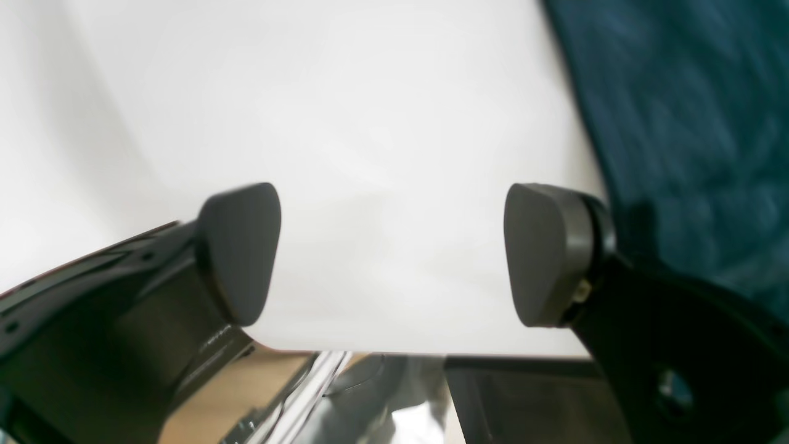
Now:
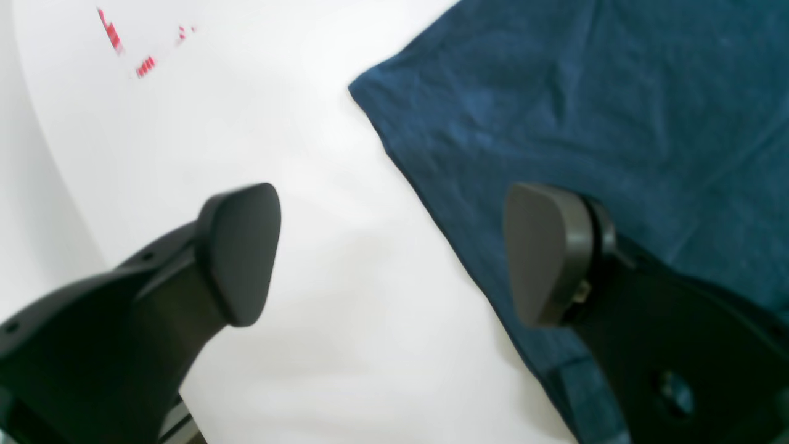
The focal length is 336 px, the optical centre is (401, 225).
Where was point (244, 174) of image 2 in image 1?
out of view
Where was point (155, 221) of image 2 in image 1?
[171, 36]
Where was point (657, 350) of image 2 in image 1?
on the gripper
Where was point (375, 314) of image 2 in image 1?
[434, 156]
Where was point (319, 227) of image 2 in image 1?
[379, 37]
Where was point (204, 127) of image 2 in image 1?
out of view
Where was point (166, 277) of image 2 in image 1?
on the gripper
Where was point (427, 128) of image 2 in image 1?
out of view
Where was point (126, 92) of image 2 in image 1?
out of view
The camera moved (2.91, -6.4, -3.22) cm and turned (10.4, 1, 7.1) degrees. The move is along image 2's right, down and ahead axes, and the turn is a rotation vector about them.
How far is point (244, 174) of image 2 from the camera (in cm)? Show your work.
In image 1: out of view, so can't triangulate
Depth ~ 23.2 cm
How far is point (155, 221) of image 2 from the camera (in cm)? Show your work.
In image 1: (171, 36)
Lens distortion: small
Corrected for the turn = (171, 36) rotated by (-10.4, -1, -7.1) degrees = (163, 135)
Parallax in y = 135 - 221 = -86 px
Pixels from centre = 135 - 225 = -90 px
Depth = (focal length * move down - pixels from centre * move ahead) / parallax = (336 * (-6.4) - (-90) * (-3.22)) / (-86) = (-2150.4 - 289.8) / (-86) = -2440.2 / (-86) = 28.4 cm
